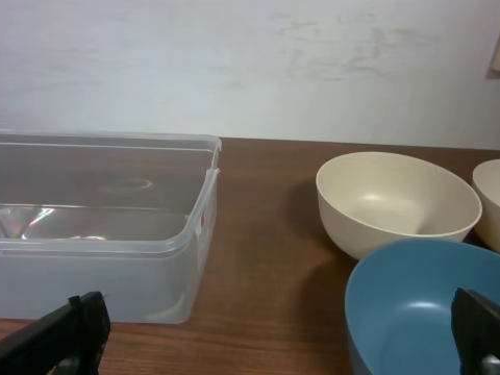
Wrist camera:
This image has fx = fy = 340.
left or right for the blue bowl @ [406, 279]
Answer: right
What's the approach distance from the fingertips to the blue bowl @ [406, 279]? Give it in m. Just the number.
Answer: 0.157
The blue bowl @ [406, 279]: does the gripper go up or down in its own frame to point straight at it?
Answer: down
